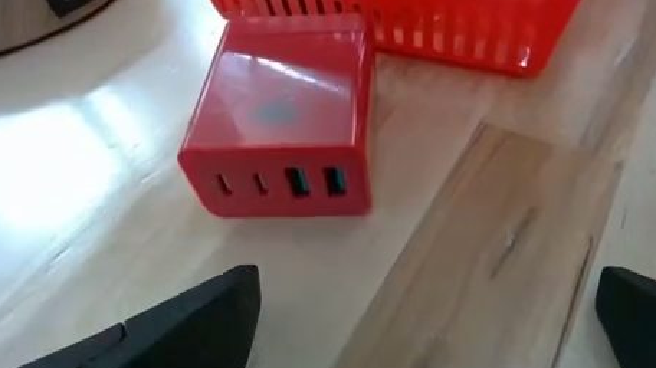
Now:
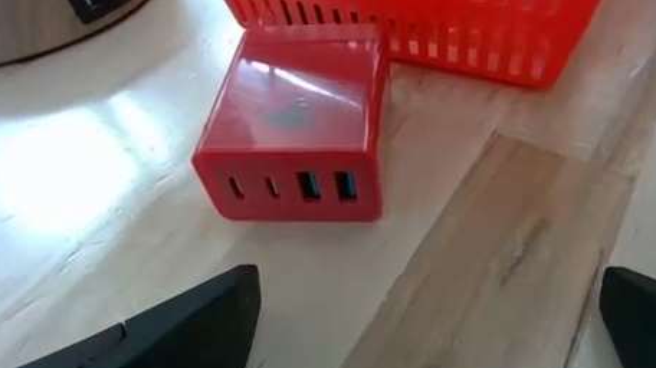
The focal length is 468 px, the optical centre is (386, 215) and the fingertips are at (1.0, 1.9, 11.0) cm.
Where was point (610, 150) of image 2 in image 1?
[597, 137]
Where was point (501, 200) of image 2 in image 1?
[489, 190]
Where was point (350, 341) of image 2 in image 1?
[341, 335]
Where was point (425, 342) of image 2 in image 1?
[417, 336]
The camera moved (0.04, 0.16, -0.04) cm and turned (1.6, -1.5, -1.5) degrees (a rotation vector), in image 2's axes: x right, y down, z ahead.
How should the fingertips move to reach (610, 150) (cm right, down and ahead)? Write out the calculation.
Match in image 1: (597, 137)
Lens distortion: small
Corrected for the turn = (597, 137) rotated by (-1.6, 1.5, 1.5) degrees = (613, 155)
Disparity in y = 155 - 150 = 5 px, too small to triangulate
Estimated depth ≈ 12.2 cm
Right of the camera = (x - centre x) × depth / focal length = (610 - 386) × 12.2 / 468 = 5.8 cm
Down from the camera = (y - centre y) × depth / focal length = (150 - 215) × 12.2 / 468 = -1.7 cm
Offset = (right, down, depth) - fingertips = (5.8, -1.7, 12.2) - (1.0, 1.9, 11.0) = (4.8, -3.6, 1.2) cm
Between the fingers? no
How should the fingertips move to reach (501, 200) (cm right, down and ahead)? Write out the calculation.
Match in image 1: (489, 190)
Lens distortion: small
Corrected for the turn = (489, 190) rotated by (-1.6, 1.5, 1.5) degrees = (502, 206)
Disparity in y = 206 - 200 = 6 px, too small to triangulate
Estimated depth ≈ 11.4 cm
Right of the camera = (x - centre x) × depth / focal length = (501 - 386) × 11.4 / 468 = 2.8 cm
Down from the camera = (y - centre y) × depth / focal length = (200 - 215) × 11.4 / 468 = -0.4 cm
Offset = (right, down, depth) - fingertips = (2.8, -0.4, 11.4) - (1.0, 1.9, 11.0) = (1.8, -2.3, 0.4) cm
Between the fingers? no
